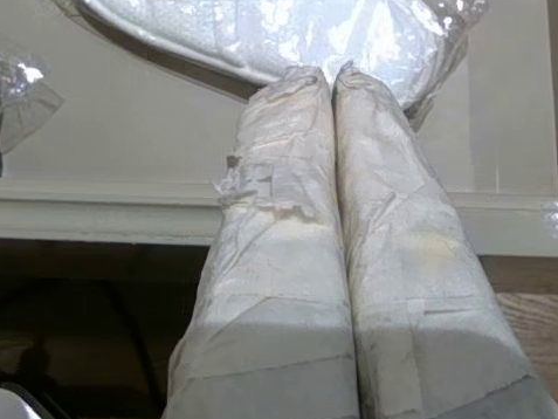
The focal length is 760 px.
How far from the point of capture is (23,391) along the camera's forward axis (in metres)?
0.609

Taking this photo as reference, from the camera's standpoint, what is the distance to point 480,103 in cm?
50.8

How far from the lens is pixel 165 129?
0.503m

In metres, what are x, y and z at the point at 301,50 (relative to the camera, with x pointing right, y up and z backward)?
(0.014, 0.098, -0.464)

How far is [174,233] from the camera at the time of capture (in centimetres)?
29.0

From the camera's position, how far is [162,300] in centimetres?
86.7

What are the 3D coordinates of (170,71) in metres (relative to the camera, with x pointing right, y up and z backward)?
(-0.074, 0.094, -0.510)

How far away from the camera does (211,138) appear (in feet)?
1.644

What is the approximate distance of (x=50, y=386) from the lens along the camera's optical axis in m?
0.849

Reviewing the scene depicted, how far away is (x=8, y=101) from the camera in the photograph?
0.497 m

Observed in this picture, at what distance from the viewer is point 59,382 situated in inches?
33.45

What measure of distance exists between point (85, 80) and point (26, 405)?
267mm

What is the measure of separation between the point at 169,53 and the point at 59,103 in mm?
85

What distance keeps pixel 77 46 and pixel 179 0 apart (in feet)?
0.284

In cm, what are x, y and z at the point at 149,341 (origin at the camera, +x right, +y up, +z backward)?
(-14.4, -14.6, -85.6)

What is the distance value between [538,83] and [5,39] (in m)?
0.369

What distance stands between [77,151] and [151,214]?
231mm
